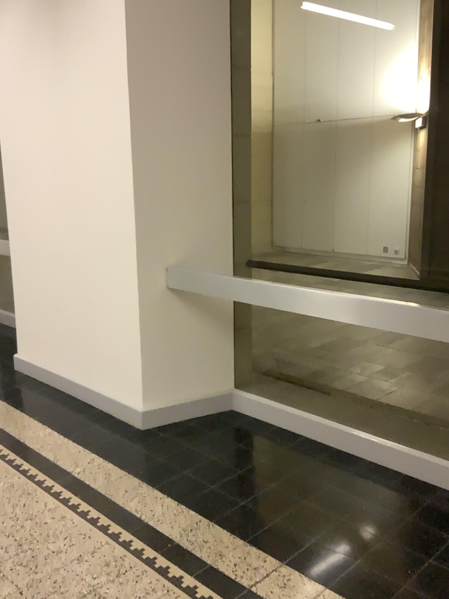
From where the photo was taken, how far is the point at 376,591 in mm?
2178

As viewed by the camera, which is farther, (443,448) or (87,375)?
(87,375)

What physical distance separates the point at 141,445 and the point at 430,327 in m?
1.72

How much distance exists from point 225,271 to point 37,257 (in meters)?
1.46

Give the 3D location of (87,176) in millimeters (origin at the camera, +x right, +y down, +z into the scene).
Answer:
(-830, -750, 3618)

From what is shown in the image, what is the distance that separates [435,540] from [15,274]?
331 centimetres

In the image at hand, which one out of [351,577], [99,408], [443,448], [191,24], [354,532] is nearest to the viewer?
[351,577]

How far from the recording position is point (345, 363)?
464 centimetres

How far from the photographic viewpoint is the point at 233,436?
3424mm

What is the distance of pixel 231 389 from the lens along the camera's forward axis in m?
3.88

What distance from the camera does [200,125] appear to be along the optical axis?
3.43 metres

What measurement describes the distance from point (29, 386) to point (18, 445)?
103 cm

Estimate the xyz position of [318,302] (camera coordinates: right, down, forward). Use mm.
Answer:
(424, 12, 2730)

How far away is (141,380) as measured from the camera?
139 inches

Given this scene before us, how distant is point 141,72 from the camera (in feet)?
10.5

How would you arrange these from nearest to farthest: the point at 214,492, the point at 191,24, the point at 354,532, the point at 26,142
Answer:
1. the point at 354,532
2. the point at 214,492
3. the point at 191,24
4. the point at 26,142

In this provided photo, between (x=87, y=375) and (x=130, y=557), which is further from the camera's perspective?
(x=87, y=375)

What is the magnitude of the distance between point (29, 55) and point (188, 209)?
5.04ft

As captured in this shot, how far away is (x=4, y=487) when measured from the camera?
9.54 feet

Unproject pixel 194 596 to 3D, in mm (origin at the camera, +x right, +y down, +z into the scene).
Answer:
(-107, 1063, 2163)

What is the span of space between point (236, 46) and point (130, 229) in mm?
1216

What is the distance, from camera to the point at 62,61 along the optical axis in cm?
360

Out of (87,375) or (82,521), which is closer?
(82,521)
